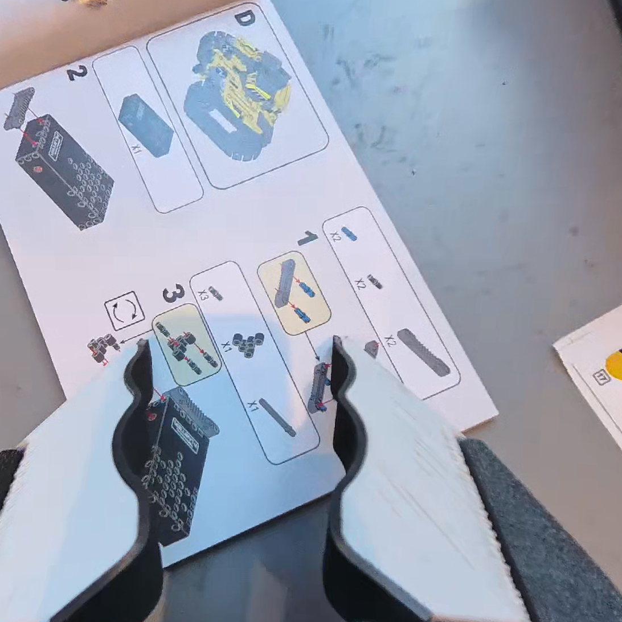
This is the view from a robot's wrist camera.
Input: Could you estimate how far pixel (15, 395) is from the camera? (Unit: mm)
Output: 138 millimetres.
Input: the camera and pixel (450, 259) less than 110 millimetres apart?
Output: No.
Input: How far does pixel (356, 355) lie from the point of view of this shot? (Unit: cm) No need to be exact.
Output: 13 centimetres.
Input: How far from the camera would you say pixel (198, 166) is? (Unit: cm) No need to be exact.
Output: 18 centimetres.
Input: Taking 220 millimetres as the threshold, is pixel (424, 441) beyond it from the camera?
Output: No.
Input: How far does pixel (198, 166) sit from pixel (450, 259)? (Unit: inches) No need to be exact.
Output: 4 inches.
